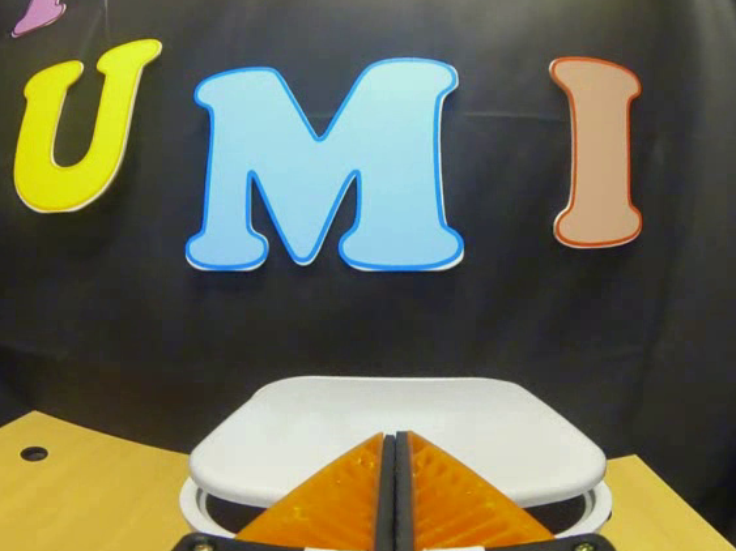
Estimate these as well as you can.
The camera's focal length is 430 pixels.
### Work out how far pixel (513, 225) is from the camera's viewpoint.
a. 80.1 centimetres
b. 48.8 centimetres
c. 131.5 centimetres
b

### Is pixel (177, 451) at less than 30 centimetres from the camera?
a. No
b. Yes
a

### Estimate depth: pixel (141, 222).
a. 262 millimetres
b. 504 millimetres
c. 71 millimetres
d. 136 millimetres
b

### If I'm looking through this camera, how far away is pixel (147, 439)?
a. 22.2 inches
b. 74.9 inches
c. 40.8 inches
a

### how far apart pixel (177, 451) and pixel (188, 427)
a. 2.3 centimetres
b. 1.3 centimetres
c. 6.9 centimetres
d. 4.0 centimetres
c

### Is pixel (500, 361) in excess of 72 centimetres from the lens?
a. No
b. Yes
a

